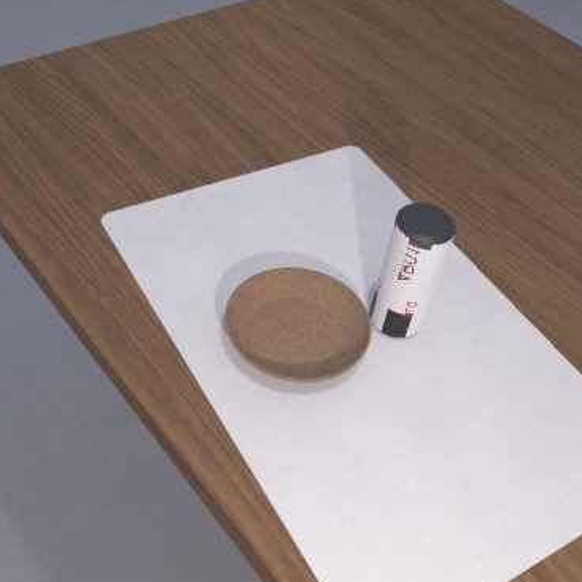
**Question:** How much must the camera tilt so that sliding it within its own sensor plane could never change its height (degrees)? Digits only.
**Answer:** 43

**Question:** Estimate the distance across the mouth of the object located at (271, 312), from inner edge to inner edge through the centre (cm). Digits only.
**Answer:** 13.2

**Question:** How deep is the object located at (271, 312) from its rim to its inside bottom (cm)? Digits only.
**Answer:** 2.0

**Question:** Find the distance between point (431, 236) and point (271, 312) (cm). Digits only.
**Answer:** 18.1

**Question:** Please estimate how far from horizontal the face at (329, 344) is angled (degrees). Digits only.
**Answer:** 0

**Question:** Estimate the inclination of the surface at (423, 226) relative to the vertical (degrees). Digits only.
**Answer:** 89

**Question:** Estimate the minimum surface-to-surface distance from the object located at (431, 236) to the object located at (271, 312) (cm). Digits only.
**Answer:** 0.8

